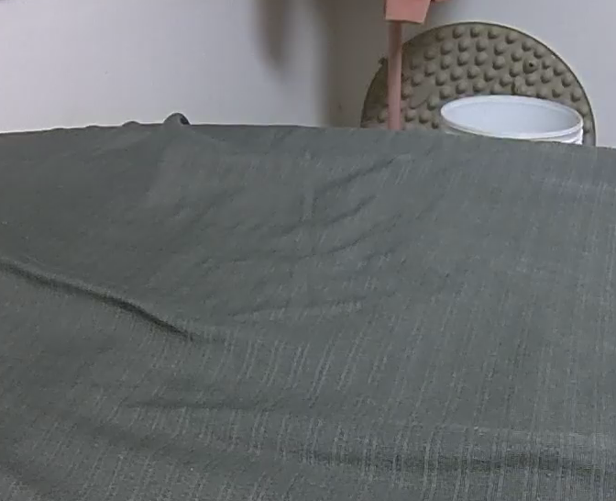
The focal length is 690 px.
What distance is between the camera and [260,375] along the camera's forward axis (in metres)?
0.203

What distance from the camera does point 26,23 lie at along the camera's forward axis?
774mm

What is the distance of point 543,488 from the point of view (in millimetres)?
150

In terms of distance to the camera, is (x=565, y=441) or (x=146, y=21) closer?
(x=565, y=441)

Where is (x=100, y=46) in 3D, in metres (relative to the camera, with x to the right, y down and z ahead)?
(-0.291, -0.282, 0.912)

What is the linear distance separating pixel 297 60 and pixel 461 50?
339 mm

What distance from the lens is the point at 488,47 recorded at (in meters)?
1.396

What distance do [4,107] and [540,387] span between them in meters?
0.756

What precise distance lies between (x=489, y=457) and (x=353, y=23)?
1.387 m

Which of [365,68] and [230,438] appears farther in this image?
[365,68]

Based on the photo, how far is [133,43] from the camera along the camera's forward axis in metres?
0.977

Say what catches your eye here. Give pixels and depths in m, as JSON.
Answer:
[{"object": "grey sheet", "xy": [474, 330], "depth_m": 0.211}, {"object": "white bucket", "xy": [511, 114], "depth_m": 1.187}]

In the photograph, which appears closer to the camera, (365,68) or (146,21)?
(146,21)

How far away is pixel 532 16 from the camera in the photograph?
1.326 m

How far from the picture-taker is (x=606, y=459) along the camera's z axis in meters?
0.155

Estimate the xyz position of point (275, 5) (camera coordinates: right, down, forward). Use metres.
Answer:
(-0.080, -0.466, 1.296)

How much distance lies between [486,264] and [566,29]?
4.021 ft

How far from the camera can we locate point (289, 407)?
0.619ft
